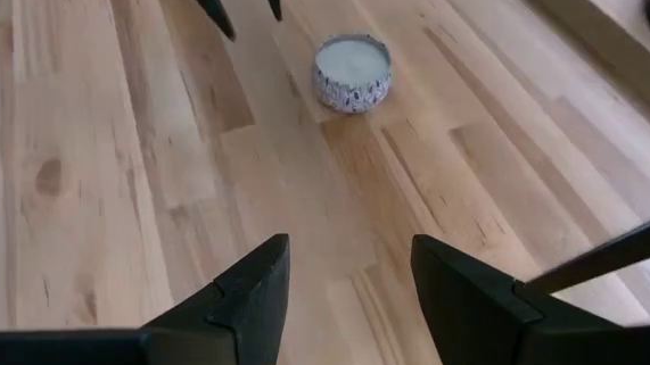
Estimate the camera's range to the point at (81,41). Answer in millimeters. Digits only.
334
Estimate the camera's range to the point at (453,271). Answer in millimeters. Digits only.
80
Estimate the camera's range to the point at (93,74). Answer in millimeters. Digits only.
314
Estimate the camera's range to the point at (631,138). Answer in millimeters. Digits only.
292
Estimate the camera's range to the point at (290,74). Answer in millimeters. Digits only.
318
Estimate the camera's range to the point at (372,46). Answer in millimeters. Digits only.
291
